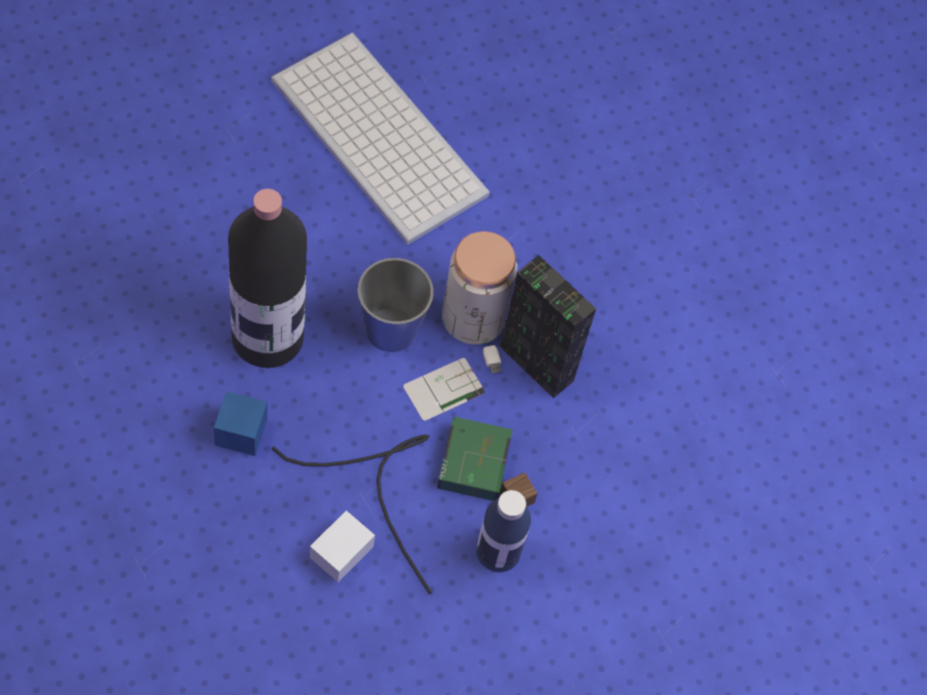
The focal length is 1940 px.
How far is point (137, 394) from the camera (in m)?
2.313
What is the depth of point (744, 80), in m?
2.609
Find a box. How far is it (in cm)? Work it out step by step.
Pixel: (474, 458)
Edge pixels: (467, 495), (482, 423)
Size in the image = √((482 - 467)² + (495 - 423)²) = 74 px
Actual size ≈ 8.9 cm
Depth = focal length × actual size / size in the image = 1940 × 8.9 / 74 = 233.3 cm
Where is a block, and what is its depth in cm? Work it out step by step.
Pixel: (342, 546)
Edge pixels: (321, 567), (363, 525)
Size in the image = √((363 - 321)² + (567 - 525)²) = 59 px
Actual size ≈ 6.7 cm
Depth = focal length × actual size / size in the image = 1940 × 6.7 / 59 = 220.3 cm
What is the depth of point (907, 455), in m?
2.367
